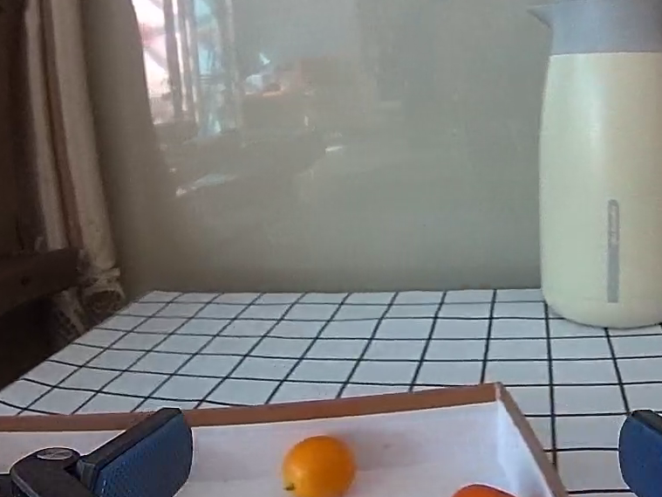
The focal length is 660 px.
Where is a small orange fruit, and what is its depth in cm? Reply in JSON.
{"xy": [318, 468], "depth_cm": 30.4}
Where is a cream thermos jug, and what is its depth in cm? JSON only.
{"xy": [614, 133], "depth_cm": 46.5}
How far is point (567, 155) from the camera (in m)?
0.487
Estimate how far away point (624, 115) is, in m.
0.462
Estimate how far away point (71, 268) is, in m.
0.648
